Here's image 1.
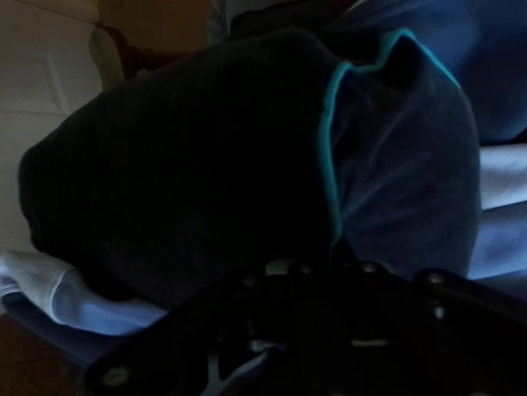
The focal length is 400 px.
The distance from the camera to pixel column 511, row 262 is 276 millimetres.
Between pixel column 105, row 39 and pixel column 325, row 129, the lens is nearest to pixel column 325, row 129.
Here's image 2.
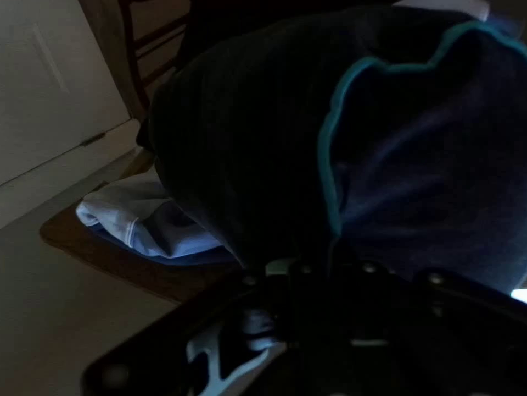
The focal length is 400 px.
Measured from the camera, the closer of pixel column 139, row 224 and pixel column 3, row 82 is pixel column 139, row 224.
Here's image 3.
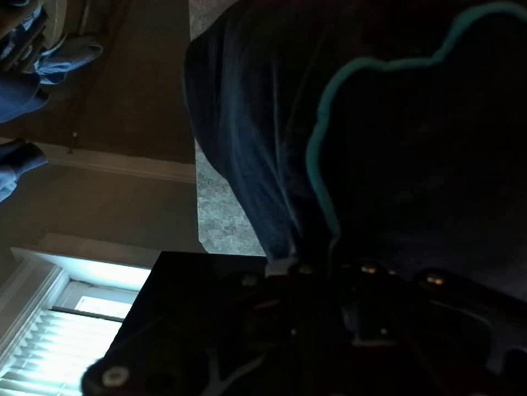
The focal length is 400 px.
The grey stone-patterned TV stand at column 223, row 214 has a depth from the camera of 727 millimetres.
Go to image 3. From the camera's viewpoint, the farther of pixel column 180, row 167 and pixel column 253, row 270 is pixel column 180, row 167.
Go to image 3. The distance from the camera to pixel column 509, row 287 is 177 millimetres.
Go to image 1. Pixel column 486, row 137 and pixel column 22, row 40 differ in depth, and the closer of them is pixel column 486, row 137.
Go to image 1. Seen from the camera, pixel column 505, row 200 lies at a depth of 274 millimetres.
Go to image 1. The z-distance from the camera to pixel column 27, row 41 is 1273 millimetres.
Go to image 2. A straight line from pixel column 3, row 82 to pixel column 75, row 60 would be 289 millimetres long.
